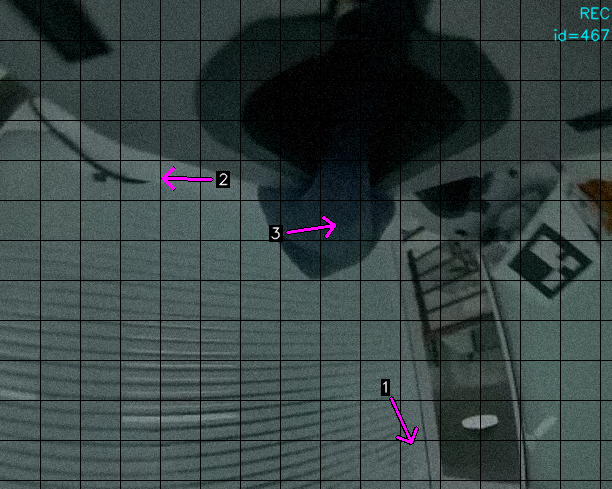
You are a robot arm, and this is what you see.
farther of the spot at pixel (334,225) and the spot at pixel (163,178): spot at pixel (163,178)
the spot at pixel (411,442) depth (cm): 40.5
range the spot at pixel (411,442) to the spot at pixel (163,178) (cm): 86.0
